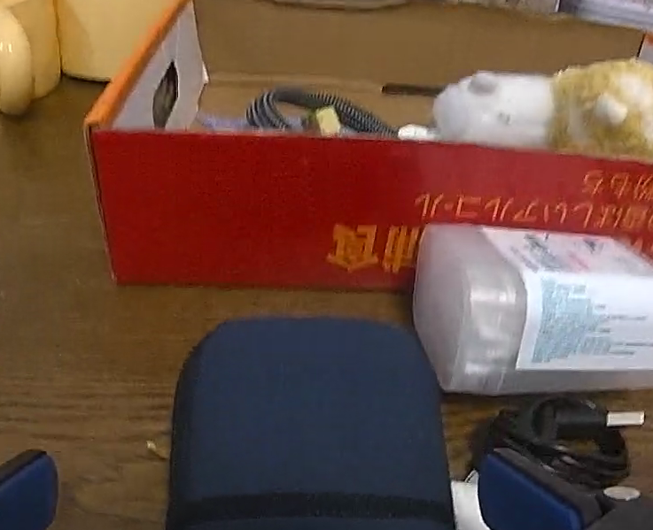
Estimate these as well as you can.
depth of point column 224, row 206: 238 millimetres
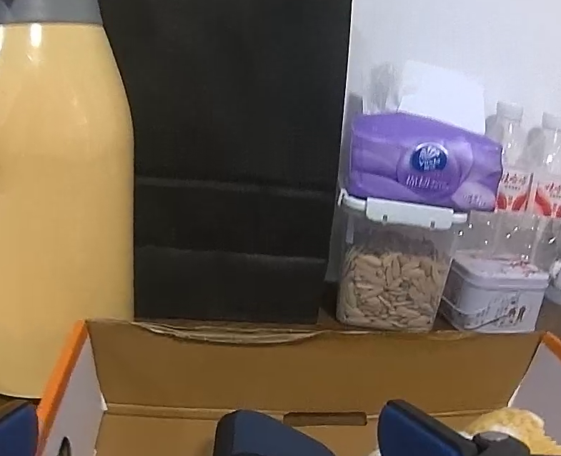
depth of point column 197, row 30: 425 millimetres
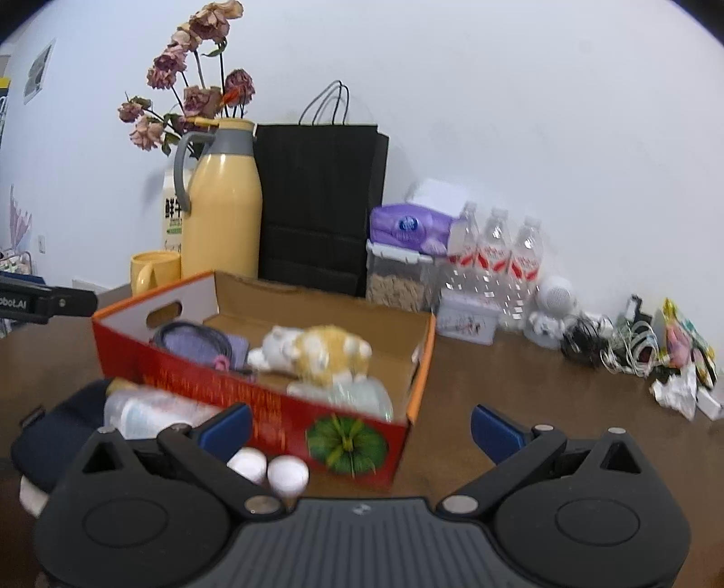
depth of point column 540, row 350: 549 millimetres
